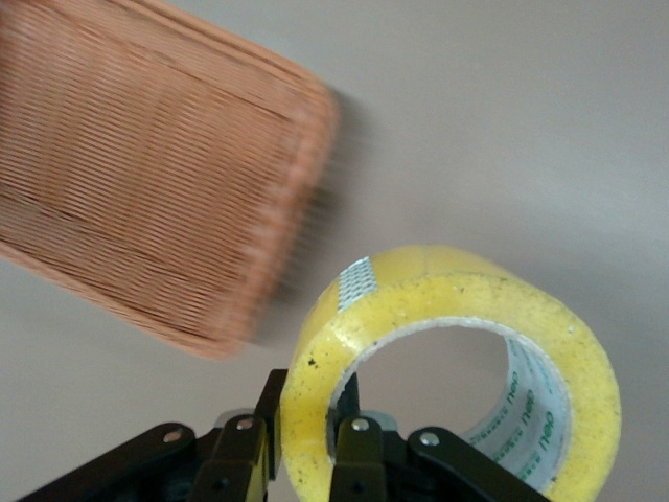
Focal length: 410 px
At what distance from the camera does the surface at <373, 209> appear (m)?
That's 0.348 meters.
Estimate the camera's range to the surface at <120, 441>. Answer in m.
Looks like 0.448 meters.
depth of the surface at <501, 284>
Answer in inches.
The camera is 4.4 inches from the surface at <501, 284>.
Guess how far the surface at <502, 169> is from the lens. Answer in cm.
About 32.8 centimeters from the camera.
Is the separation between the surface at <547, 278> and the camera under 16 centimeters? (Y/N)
N
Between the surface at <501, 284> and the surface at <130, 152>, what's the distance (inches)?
The distance is about 14.2 inches.
